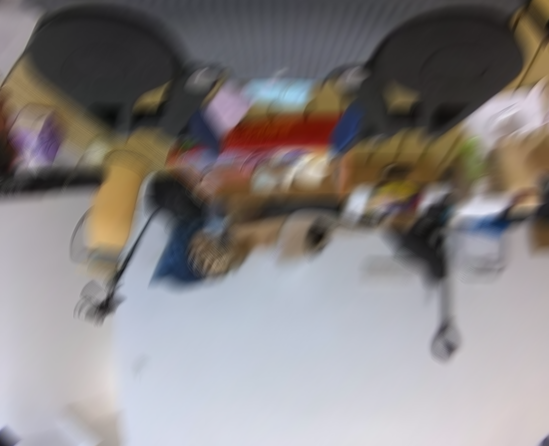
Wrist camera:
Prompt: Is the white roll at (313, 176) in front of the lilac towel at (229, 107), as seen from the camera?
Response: no

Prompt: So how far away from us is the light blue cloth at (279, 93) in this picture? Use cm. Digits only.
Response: 31.5

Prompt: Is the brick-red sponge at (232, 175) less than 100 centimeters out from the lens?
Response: yes

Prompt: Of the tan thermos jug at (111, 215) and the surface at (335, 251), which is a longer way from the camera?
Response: surface at (335, 251)

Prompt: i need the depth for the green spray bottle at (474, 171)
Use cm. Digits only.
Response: 38.3

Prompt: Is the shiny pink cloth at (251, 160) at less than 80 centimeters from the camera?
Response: yes

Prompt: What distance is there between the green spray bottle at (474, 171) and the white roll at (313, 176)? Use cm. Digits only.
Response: 35.7

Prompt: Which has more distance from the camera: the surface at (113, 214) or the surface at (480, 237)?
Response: surface at (480, 237)

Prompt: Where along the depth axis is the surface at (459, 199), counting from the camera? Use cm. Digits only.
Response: 44.8

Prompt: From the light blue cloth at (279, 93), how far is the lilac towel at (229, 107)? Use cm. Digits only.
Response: 8.4

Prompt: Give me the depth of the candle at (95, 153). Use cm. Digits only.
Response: 49.9

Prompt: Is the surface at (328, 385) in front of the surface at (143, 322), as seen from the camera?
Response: yes

